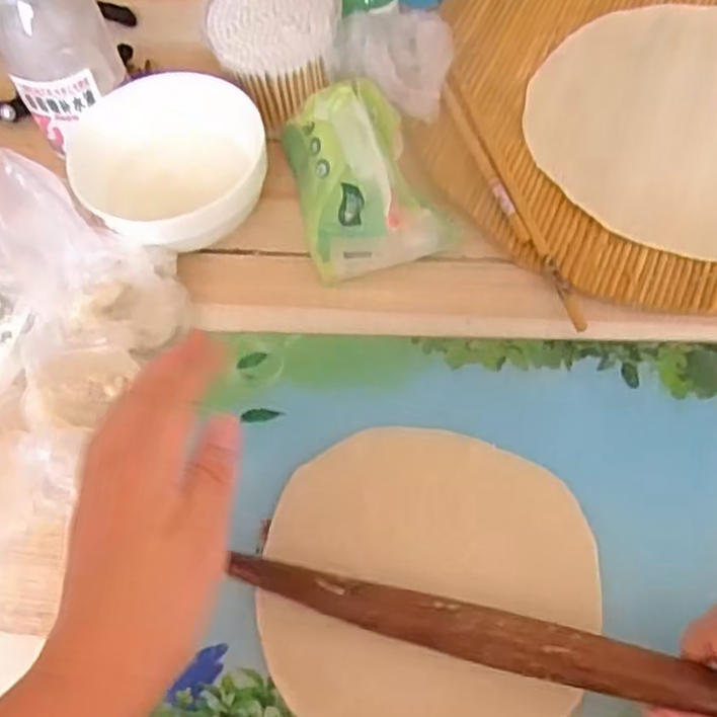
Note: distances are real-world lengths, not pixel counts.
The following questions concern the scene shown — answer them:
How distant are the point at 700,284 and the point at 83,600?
0.380m

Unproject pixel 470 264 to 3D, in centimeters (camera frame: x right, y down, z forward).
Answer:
(7.2, -6.0, 48.4)

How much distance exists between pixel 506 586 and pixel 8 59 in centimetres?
41.9

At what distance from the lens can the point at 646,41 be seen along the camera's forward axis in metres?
0.543

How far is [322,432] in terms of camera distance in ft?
1.457

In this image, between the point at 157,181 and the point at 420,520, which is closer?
the point at 420,520

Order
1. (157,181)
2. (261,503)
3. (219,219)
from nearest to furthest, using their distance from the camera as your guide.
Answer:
(261,503)
(219,219)
(157,181)

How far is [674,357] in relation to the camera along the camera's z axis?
444mm

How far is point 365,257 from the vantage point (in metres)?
0.463

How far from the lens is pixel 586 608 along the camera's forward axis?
0.382 m

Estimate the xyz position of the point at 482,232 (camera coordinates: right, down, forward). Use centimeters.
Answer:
(8.0, -8.1, 48.7)

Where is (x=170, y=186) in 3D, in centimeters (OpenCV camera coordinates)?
(-13.4, -12.2, 53.6)

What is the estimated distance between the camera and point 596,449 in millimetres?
430

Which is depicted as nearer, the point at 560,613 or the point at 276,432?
the point at 560,613

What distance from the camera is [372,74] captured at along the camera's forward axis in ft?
1.652

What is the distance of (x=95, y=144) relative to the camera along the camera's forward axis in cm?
49.1

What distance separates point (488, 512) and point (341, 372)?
121 millimetres

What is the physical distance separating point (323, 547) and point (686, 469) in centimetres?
20.4

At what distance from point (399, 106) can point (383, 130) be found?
0.070 ft

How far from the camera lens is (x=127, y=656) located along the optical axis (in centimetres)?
26.7

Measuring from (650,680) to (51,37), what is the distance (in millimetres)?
476

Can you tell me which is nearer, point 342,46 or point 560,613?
point 560,613

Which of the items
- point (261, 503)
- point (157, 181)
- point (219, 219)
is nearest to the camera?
point (261, 503)
